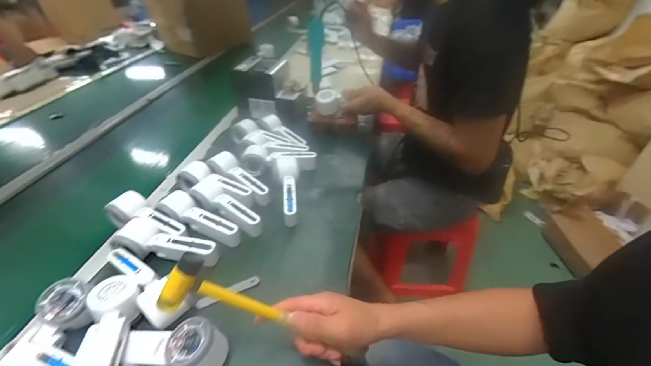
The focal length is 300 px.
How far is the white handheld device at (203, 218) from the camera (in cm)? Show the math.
Endpoints: (163, 198), (240, 242)
Actual span ≈ 16.0 cm
Span in the image = √((240 - 163)² + (242 - 198)²) = 89 px
Depth = focal length · actual span / span in the image = 300 · 16.0 / 89 = 53.9 cm
